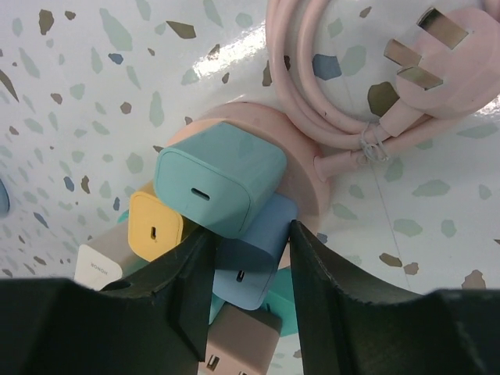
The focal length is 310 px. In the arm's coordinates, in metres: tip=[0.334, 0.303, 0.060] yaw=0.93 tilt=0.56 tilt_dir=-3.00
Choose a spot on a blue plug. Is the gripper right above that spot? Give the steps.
Blue plug: pixel (247, 261)
Spot straight below the gripper: (253, 229)
Error right in the image ≈ 0.008 m
Error up in the image ≈ 0.000 m
Image right, in the arm's axes = (cos(yaw), sin(yaw)) = (cos(0.93), sin(0.93)) = (0.598, 0.802)
Image up, in the arm's axes = (-sin(yaw), cos(yaw)) = (-0.802, 0.598)
Move = error right * image right + error up * image up = 0.008 * (0.598, 0.802) + 0.000 * (-0.802, 0.598) = (0.005, 0.006) m
Goal = tip + move = (0.334, 0.303) + (0.005, 0.006) = (0.339, 0.309) m
Distance to move = sqrt(0.005^2 + 0.006^2) = 0.008 m
Lined up (within 0.02 m)? 0.008 < 0.02, so yes
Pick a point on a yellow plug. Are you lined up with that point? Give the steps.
Yellow plug: pixel (157, 228)
Spot straight below the gripper: (253, 229)
Error right in the image ≈ -0.035 m
Error up in the image ≈ 0.007 m
Image right, in the arm's axes = (cos(yaw), sin(yaw)) = (cos(0.93), sin(0.93)) = (0.598, 0.802)
Image up, in the arm's axes = (-sin(yaw), cos(yaw)) = (-0.802, 0.598)
Move = error right * image right + error up * image up = -0.035 * (0.598, 0.802) + 0.007 * (-0.802, 0.598) = (-0.027, -0.024) m
Goal = tip + move = (0.334, 0.303) + (-0.027, -0.024) = (0.307, 0.279) m
Distance to move = sqrt((-0.027)^2 + (-0.024)^2) = 0.036 m
Lined up (within 0.02 m)? 0.036 >= 0.02, so no
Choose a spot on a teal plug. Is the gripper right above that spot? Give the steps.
Teal plug: pixel (217, 176)
Spot straight below the gripper: (253, 229)
Error right in the image ≈ -0.001 m
Error up in the image ≈ 0.039 m
Image right, in the arm's axes = (cos(yaw), sin(yaw)) = (cos(0.93), sin(0.93)) = (0.598, 0.802)
Image up, in the arm's axes = (-sin(yaw), cos(yaw)) = (-0.802, 0.598)
Move = error right * image right + error up * image up = -0.001 * (0.598, 0.802) + 0.039 * (-0.802, 0.598) = (-0.032, 0.023) m
Goal = tip + move = (0.334, 0.303) + (-0.032, 0.023) = (0.302, 0.326) m
Distance to move = sqrt((-0.032)^2 + 0.023^2) = 0.039 m
Lined up (within 0.02 m)? 0.039 >= 0.02, so no
